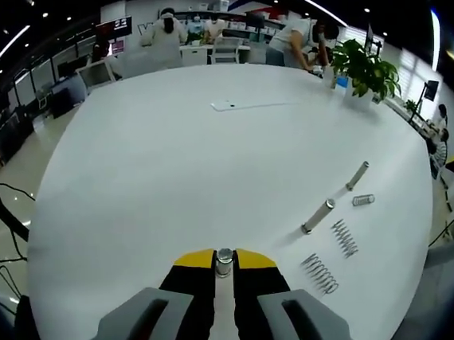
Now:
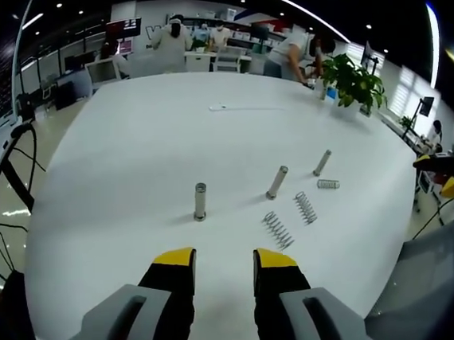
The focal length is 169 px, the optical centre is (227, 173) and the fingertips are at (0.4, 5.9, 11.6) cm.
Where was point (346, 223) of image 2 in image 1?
[382, 245]
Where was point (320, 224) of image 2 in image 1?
[360, 255]
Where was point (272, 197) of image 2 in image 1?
[308, 231]
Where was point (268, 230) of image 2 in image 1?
[308, 275]
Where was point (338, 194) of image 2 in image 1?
[373, 210]
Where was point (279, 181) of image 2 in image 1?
[319, 215]
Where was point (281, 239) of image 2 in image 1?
[323, 283]
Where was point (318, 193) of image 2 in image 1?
[354, 212]
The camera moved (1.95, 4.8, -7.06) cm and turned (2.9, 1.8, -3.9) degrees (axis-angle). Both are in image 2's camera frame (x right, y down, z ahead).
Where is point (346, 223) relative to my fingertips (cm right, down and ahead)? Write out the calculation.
Same point in image 1: (382, 245)
Lens distortion: too large to triangulate
Depth ≈ 22.7 cm
Right of the camera ≈ 20.3 cm
Down from the camera ≈ 8.6 cm
From the fingertips = (right, down, depth) - fingertips = (20.3, 8.6, 22.7) - (0.4, 5.9, 11.6) = (19.9, 2.7, 11.1) cm
If I closed now, would that point be between the fingertips? no
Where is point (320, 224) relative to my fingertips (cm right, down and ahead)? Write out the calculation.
Same point in image 1: (360, 255)
Lens distortion: too large to triangulate
Depth ≈ 22.2 cm
Right of the camera ≈ 14.3 cm
Down from the camera ≈ 8.0 cm
From the fingertips = (right, down, depth) - fingertips = (14.3, 8.0, 22.2) - (0.4, 5.9, 11.6) = (13.9, 2.1, 10.6) cm
If I closed now, would that point be between the fingertips? no
